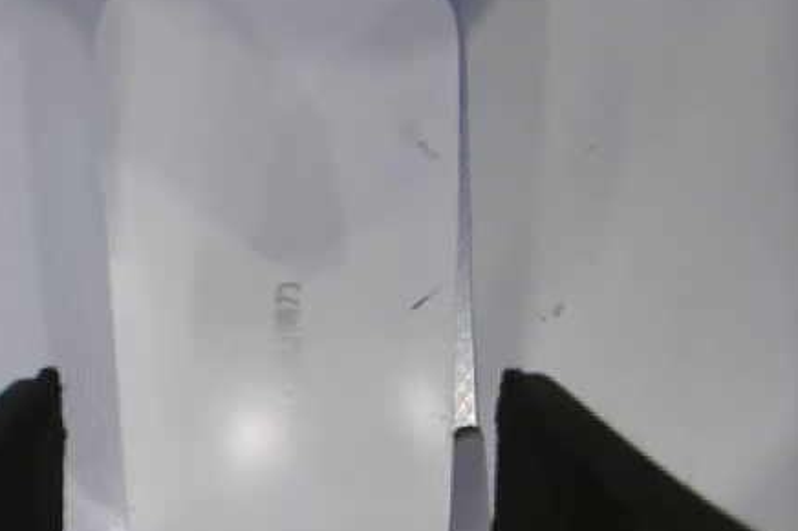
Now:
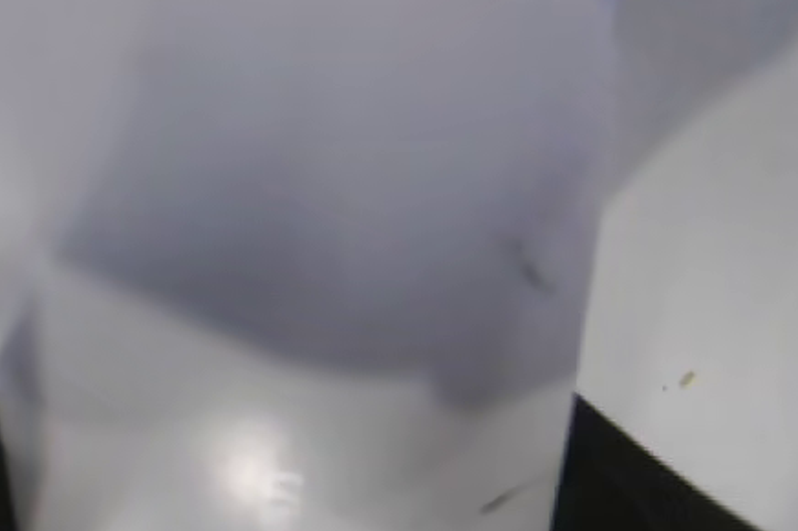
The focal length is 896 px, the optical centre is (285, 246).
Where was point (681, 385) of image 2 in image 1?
[555, 315]
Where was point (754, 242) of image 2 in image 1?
[585, 202]
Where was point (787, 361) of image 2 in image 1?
[624, 294]
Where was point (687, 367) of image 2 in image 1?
[556, 300]
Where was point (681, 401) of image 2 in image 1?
[557, 329]
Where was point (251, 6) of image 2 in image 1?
out of view
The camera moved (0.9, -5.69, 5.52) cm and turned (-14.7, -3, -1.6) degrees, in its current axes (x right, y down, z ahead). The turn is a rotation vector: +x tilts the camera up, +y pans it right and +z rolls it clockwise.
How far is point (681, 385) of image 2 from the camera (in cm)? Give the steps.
Match in image 1: (555, 315)
Lens distortion: small
Without the rotation = (555, 315) rotated by (14.7, 3, 1.6) degrees = (612, 91)
Disparity in y = 91 − 385 = -294 px
Pixels from centre = 91 − 246 = -155 px
Depth = (focal length × move down − pixels from centre × move ahead) ÷ disparity = (896 × (-5.69) − (-155) × 5.52) ÷ (-294) = (-5098.24 − (-855.6)) ÷ (-294) = -4242.64 ÷ (-294) = 14.4 cm
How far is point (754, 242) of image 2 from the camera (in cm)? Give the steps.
Match in image 1: (585, 202)
Lens distortion: small
Without the rotation = (585, 202) rotated by (14.7, 3, 1.6) degrees = (658, -30)
Disparity in y = -30 − 242 = -272 px
Pixels from centre = -30 − 246 = -276 px
Depth = (focal length × move down − pixels from centre × move ahead) ÷ disparity = (896 × (-5.69) − (-276) × 5.52) ÷ (-272) = (-5098.24 − (-1523.52)) ÷ (-272) = -3574.72 ÷ (-272) = 13.1 cm
